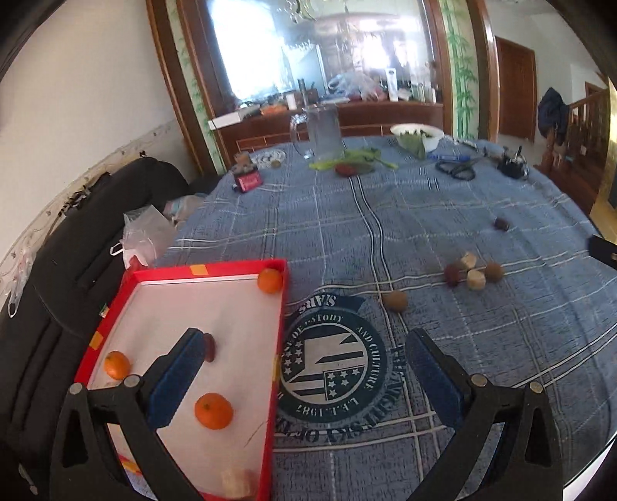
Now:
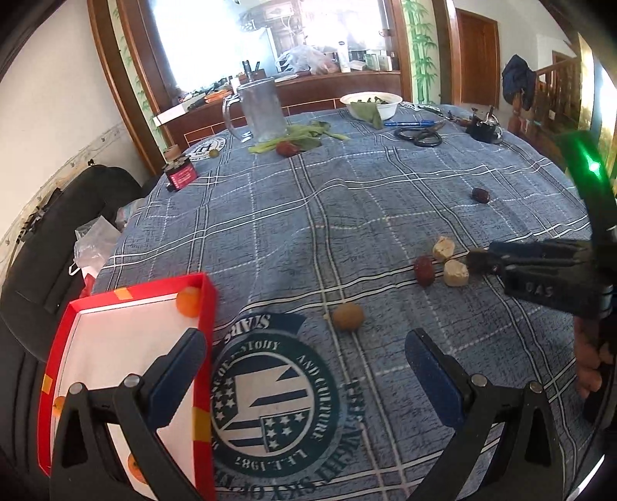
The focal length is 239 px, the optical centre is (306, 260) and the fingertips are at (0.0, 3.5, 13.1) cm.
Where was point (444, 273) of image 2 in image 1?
[467, 279]
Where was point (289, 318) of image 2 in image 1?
[351, 299]
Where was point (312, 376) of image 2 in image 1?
[367, 342]
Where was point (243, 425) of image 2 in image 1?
[308, 378]
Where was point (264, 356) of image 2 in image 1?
[330, 325]
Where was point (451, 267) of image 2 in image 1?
[472, 275]
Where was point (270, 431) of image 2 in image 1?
[331, 382]
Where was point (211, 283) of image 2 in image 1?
[287, 269]
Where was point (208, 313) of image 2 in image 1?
[285, 291]
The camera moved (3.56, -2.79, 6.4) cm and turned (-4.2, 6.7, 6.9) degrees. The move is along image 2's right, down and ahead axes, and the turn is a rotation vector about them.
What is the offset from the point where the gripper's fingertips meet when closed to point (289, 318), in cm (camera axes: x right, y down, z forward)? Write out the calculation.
Same point in image 1: (351, 299)
Lens distortion: small
Without the rotation = (351, 299) rotated by (4.2, -6.7, -6.9) degrees = (326, 277)
Shift in y = 277 - 318 = -41 px
Pixels from centre = 277 - 260 = 17 px
Depth = (focal length × move down - pixels from centre × move ahead) / shift = (239 × (-2.79) - 17 × 6.4) / (-41) = (-666.81 - 108.8) / (-41) = -775.61 / (-41) = 18.9 cm
Right of the camera = (x - centre x) × depth / focal length = (289 - 306) × 18.9 / 239 = -1.3 cm
Down from the camera = (y - centre y) × depth / focal length = (318 - 260) × 18.9 / 239 = 4.6 cm
From the fingertips = (right, down, depth) - fingertips = (-1.3, 4.6, 18.9) - (0.0, 3.5, 13.1) = (-1.3, 1.1, 5.8) cm
Between the fingers? no
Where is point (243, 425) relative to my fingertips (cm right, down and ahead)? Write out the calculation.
Same point in image 1: (308, 378)
Lens distortion: too large to triangulate
Estimated depth ≈ 13.7 cm
Right of the camera ≈ -4.5 cm
Down from the camera ≈ 11.8 cm
From the fingertips = (right, down, depth) - fingertips = (-4.5, 11.8, 13.7) - (0.0, 3.5, 13.1) = (-4.5, 8.3, 0.6) cm
Between the fingers? no
